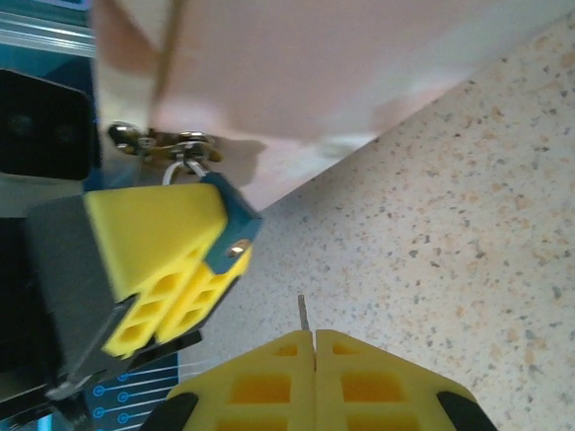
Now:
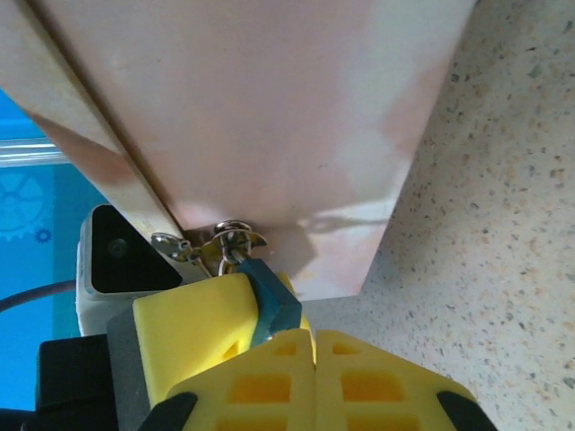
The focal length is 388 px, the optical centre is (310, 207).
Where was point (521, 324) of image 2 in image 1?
[389, 215]
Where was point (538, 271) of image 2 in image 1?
[408, 171]
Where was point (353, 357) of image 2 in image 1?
on the gripper
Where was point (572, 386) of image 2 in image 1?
[414, 255]
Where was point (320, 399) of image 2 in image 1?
on the gripper
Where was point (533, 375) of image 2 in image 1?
[390, 253]
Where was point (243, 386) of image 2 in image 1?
on the gripper
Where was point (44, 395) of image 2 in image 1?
out of view
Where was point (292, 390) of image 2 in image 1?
on the gripper
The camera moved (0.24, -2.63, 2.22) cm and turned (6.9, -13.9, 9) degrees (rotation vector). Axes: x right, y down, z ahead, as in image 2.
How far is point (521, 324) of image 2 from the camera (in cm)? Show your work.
Same point in image 1: (389, 215)
Lens distortion: small
Without the rotation = (389, 215) rotated by (-6.9, 13.9, -9) degrees = (499, 243)
Disparity in y = 243 - 324 = -81 px
Pixels from centre = 243 - 207 = 36 px
Depth = (focal length · move down - pixels from centre · move ahead) / disparity = (388 · (-2.63) - 36 · 2.22) / (-81) = (-1020.44 - 79.92) / (-81) = -1100.36 / (-81) = 13.6 cm
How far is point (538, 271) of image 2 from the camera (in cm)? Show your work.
Same point in image 1: (408, 171)
Lens distortion: small
Without the rotation = (408, 171) rotated by (-6.9, 13.9, -9) degrees = (512, 193)
Disparity in y = 193 - 271 = -78 px
Pixels from centre = 193 - 207 = -14 px
Depth = (focal length · move down - pixels from centre · move ahead) / disparity = (388 · (-2.63) - (-14) · 2.22) / (-78) = (-1020.44 - (-31.08)) / (-78) = -989.36 / (-78) = 12.7 cm
